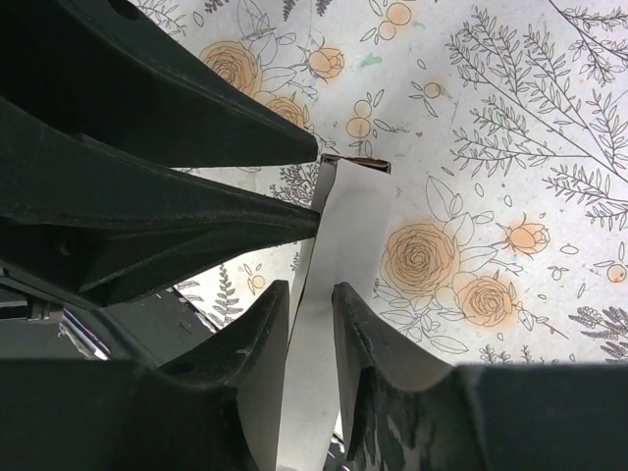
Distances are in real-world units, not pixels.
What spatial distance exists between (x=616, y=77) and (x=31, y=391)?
0.260m

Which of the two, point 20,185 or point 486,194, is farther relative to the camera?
point 486,194

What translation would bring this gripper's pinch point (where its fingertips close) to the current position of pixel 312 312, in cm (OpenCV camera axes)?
(0.1, 0.7, 0.1)

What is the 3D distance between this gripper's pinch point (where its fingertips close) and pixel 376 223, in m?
0.033

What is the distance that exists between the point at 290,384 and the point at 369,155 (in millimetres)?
129

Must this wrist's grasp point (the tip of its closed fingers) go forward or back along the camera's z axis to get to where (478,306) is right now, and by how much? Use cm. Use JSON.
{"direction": "forward", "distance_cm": 7.7}

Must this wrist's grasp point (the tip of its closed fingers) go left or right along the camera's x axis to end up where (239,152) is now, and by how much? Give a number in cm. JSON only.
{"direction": "left", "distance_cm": 2.6}

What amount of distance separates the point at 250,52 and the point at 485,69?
12.5 cm

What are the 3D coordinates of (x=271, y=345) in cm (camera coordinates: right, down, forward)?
(-1.0, 2.5, 9.8)

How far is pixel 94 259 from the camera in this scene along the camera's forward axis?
12.5cm

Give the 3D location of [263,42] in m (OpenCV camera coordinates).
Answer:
(-0.028, -0.106, 0.233)

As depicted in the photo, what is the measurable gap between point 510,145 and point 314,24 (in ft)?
0.399

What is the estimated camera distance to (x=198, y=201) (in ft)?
0.369

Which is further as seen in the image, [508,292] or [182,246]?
[508,292]

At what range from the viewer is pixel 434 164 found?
22.4 centimetres

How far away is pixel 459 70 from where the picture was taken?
0.716 ft

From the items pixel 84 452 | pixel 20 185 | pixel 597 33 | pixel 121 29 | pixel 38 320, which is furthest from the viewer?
pixel 597 33

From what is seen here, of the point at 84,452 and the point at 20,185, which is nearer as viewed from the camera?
the point at 84,452

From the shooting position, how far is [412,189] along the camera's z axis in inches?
8.93

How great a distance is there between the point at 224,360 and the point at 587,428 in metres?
0.061

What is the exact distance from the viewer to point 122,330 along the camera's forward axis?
260mm

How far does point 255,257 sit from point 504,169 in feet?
0.466

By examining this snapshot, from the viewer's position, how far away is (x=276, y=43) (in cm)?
23.2

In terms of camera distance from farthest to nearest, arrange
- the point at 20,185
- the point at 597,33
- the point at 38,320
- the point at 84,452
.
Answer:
the point at 597,33 > the point at 38,320 > the point at 20,185 > the point at 84,452

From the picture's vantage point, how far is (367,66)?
8.87 inches

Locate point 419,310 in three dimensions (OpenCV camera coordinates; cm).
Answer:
(5.7, 4.1, 23.1)

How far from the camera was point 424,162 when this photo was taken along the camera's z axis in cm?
22.5
